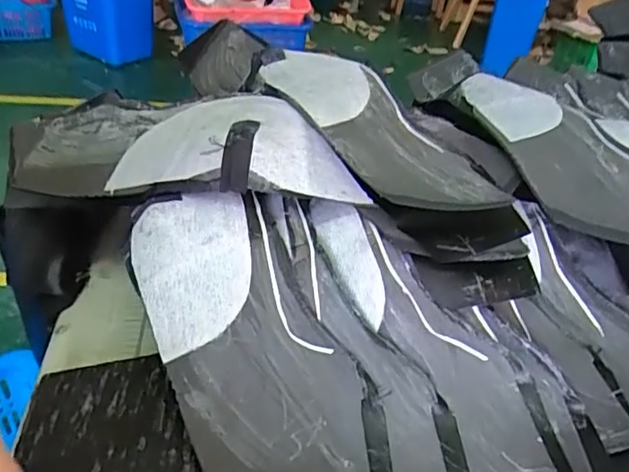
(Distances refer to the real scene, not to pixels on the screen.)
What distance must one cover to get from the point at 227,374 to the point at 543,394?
0.488ft

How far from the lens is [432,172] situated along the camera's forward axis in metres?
0.31

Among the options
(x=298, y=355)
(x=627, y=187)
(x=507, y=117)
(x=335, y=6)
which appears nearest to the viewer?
(x=298, y=355)

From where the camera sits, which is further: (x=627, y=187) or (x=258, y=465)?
(x=627, y=187)

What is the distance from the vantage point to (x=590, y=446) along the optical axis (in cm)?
25.6

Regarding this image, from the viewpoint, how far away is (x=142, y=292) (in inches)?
11.15

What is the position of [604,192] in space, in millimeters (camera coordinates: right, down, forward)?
(160, -24, 311)

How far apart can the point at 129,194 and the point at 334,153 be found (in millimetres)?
115

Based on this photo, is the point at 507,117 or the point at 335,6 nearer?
the point at 507,117

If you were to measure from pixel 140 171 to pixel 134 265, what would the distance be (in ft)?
0.18

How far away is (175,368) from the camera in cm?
26.3

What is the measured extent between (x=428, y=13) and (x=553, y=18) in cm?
56.9

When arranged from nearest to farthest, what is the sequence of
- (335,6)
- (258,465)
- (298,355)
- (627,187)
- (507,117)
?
1. (258,465)
2. (298,355)
3. (627,187)
4. (507,117)
5. (335,6)

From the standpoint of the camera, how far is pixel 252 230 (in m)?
0.29

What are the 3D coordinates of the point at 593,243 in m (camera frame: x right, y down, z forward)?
(0.159, 0.004, 0.321)

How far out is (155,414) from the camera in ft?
0.90

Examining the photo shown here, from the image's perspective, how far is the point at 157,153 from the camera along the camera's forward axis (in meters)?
0.32

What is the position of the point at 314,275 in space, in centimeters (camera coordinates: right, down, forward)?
(0.0, 2.0, 28.9)

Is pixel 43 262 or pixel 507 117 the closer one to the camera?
pixel 507 117

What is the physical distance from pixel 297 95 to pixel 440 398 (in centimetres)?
17.7

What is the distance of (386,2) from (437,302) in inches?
89.99

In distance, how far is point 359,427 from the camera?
0.26m

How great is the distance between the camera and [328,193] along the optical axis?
0.983ft
